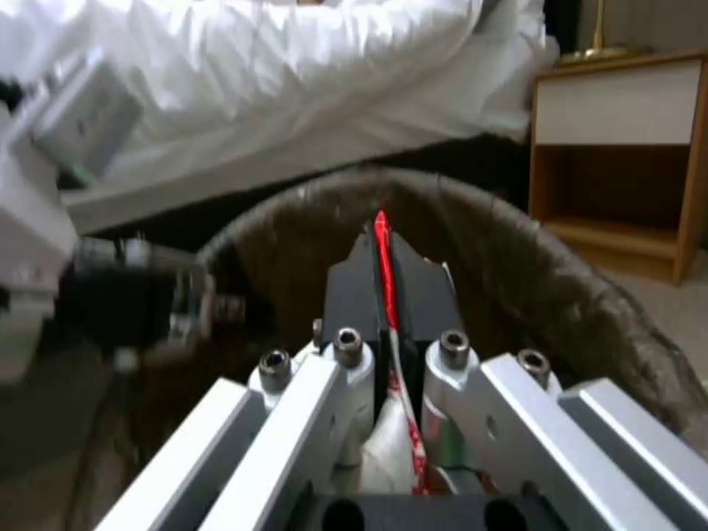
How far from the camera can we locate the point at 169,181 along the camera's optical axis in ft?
1.760

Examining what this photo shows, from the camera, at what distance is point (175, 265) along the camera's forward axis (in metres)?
0.191

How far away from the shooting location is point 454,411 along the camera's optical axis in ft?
0.284

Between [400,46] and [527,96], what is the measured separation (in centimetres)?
56.8

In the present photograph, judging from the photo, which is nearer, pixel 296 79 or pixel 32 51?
pixel 32 51

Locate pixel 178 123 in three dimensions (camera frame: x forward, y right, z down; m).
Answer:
(0.508, -0.249, -0.150)

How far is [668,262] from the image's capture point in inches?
36.40

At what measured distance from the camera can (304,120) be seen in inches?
24.92

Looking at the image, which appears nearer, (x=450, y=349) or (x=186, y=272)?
(x=450, y=349)

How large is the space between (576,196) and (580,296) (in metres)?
1.325

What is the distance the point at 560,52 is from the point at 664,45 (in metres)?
0.281

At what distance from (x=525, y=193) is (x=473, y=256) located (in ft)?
3.811

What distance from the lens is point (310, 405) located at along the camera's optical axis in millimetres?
71

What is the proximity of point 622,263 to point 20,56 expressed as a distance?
1.293 meters

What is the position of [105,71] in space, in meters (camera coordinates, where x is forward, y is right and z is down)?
(0.145, -0.101, -0.059)

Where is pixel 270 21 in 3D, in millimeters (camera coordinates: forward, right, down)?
(600, -141, -305)

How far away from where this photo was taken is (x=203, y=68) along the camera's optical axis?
521mm

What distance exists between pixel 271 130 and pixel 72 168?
0.478 m

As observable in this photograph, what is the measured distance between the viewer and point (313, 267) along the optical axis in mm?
231

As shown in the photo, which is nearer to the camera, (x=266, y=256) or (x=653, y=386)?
(x=653, y=386)

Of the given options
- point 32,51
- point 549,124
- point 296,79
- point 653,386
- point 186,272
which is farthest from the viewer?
point 549,124

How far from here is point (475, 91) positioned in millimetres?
949

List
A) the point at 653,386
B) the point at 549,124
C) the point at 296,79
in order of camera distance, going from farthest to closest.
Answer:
1. the point at 549,124
2. the point at 296,79
3. the point at 653,386
